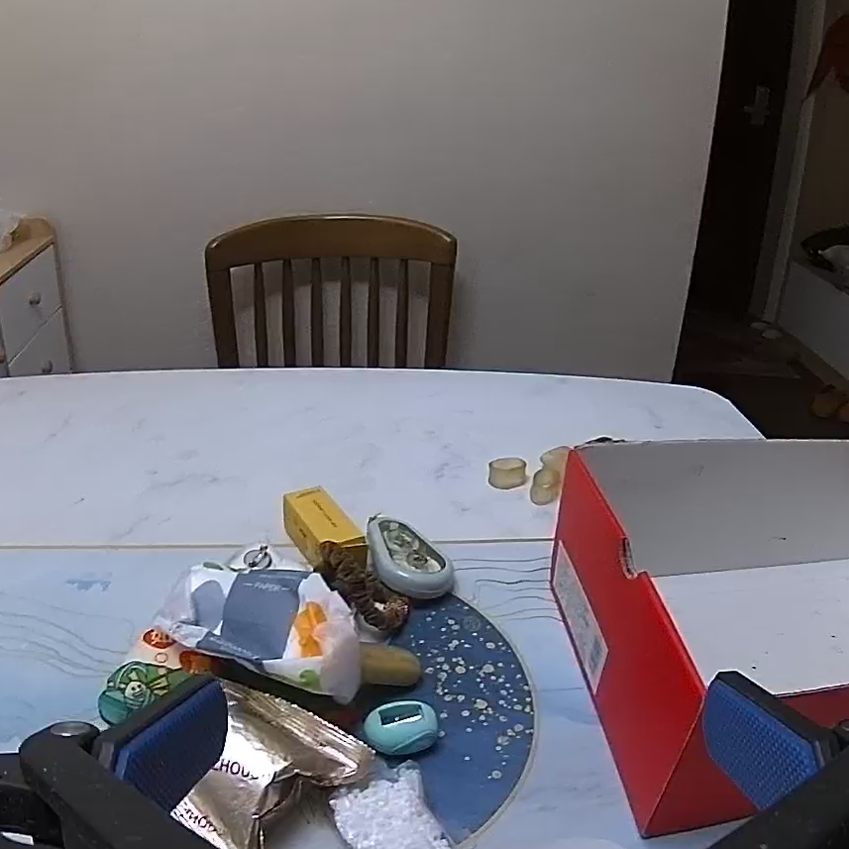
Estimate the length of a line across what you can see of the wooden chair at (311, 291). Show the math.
Physical size ≈ 45.1 cm
Edges: (206, 291), (453, 291)
Apparent size = 453 − 206 = 247 px
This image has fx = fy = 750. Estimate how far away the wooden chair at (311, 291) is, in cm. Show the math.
Distance from the camera = focal length × physical size ÷ apparent size = 750 × 45.1 ÷ 247 = 136.9 cm
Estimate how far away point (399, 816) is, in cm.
33.2
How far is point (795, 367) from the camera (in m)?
2.90
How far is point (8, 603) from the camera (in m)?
0.45
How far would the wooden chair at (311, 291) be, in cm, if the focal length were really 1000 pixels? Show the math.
Distance from the camera = focal length × physical size ÷ apparent size = 1000 × 45.1 ÷ 247 = 182.6 cm
